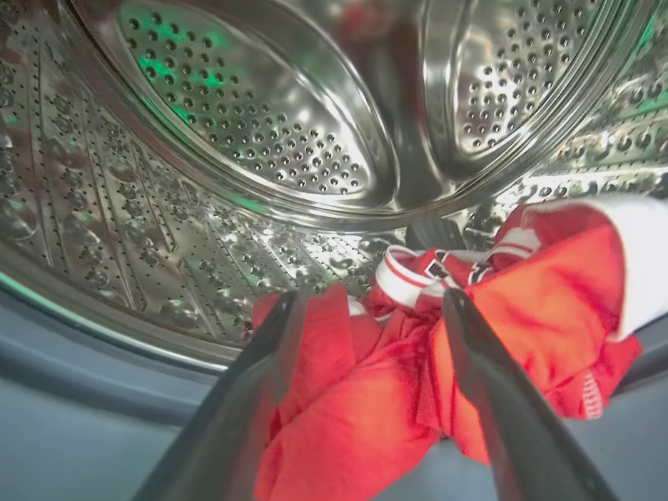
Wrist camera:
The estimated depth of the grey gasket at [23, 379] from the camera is 5 in.
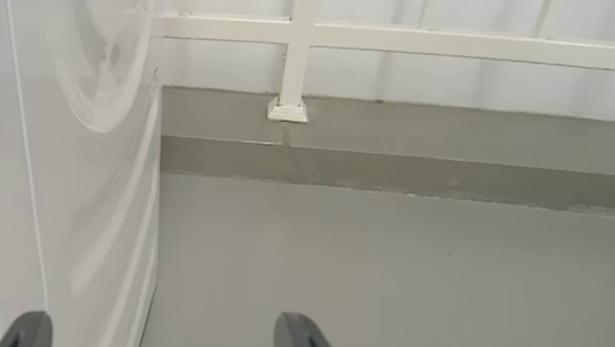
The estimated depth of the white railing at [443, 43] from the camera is 46 in.
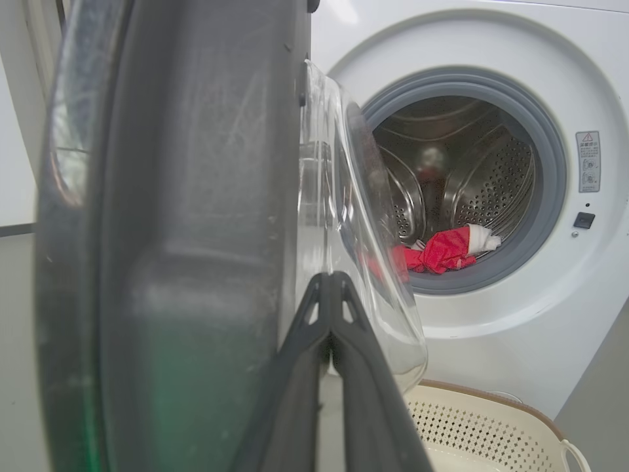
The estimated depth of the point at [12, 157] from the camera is 52 in.
